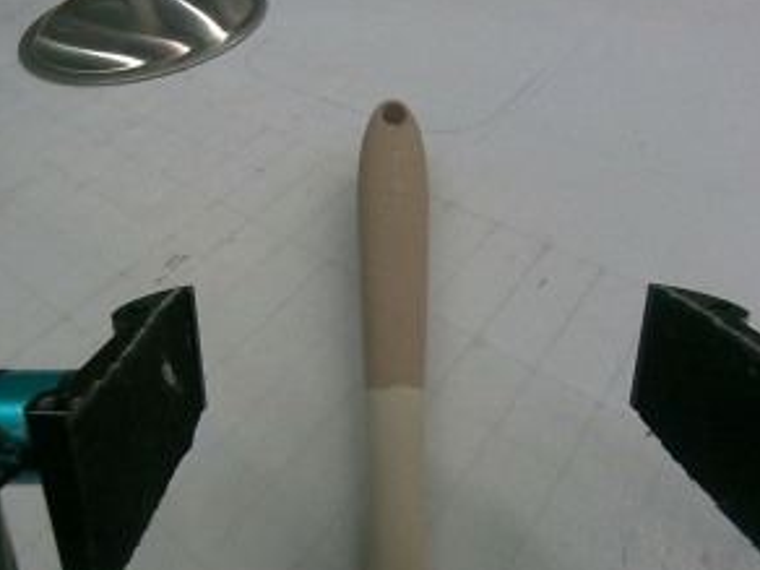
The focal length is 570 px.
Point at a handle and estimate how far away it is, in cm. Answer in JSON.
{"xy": [396, 308], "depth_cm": 16.7}
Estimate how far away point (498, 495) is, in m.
0.14
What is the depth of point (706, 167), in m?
0.21
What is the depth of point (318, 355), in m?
0.17
